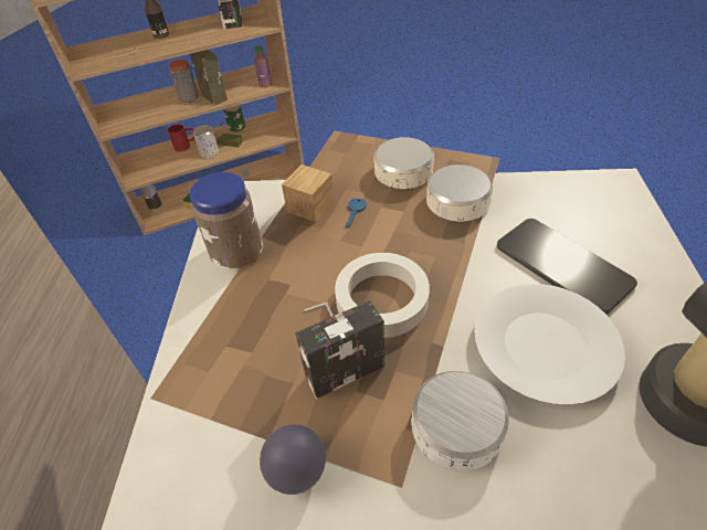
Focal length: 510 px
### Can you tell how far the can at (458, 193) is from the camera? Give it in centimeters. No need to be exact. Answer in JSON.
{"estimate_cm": 66}

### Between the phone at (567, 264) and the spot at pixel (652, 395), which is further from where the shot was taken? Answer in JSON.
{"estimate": "phone at (567, 264)"}

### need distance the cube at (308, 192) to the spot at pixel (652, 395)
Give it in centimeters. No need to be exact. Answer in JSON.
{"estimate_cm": 43}

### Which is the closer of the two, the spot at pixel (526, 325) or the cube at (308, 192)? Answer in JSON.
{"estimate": "spot at pixel (526, 325)"}

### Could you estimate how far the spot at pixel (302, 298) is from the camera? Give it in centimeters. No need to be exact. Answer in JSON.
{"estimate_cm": 60}

